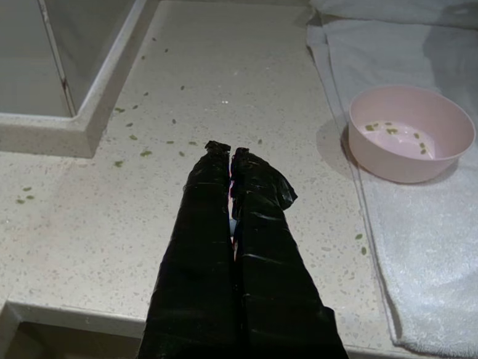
> How wide does the pale pink bowl measure in cm?
12.1 cm
> Give the depth of the pale pink bowl relative to the camera. Measure in cm.
About 45.5 cm.
